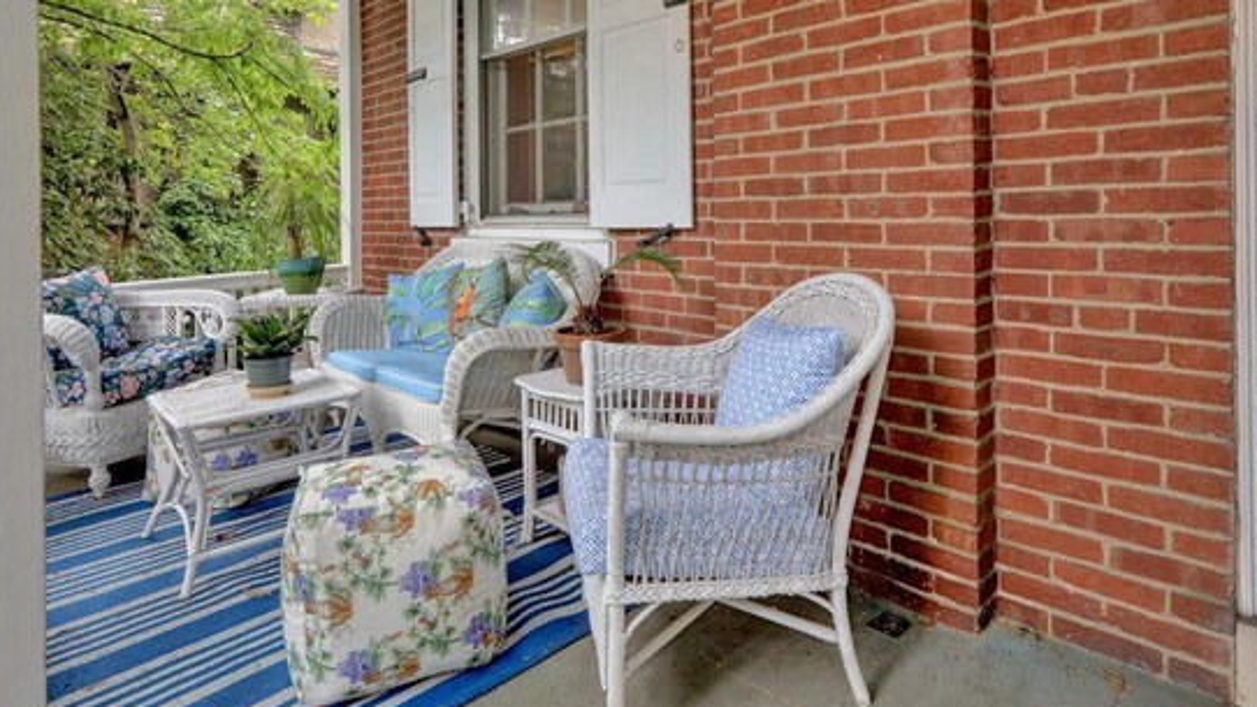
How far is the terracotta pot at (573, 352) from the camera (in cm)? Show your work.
Opposite edges: (554, 334), (623, 334)
Actual size: about 21.9 cm
Apparent size = 623 - 554 = 69 px
Focal length: about 800 px
Distance = focal length * actual size / apparent size = 800 * 21.9 / 69 = 253.9 cm
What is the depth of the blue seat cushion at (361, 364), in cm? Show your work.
Opposite edges: (325, 360), (391, 360)
Actual size: about 27.5 cm
Apparent size = 391 - 325 = 66 px
Distance = focal length * actual size / apparent size = 800 * 27.5 / 66 = 333.3 cm
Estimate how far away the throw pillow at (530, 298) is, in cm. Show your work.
Opposite edges: (505, 307), (568, 307)
Actual size: about 24.1 cm
Apparent size = 568 - 505 = 63 px
Distance = focal length * actual size / apparent size = 800 * 24.1 / 63 = 306.0 cm
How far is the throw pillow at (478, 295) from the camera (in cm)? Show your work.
Opposite edges: (475, 266), (458, 341)
Actual size: about 32.6 cm
Apparent size = sqrt((475 - 458)^2 + (341 - 266)^2) = 77 px
Distance = focal length * actual size / apparent size = 800 * 32.6 / 77 = 338.7 cm
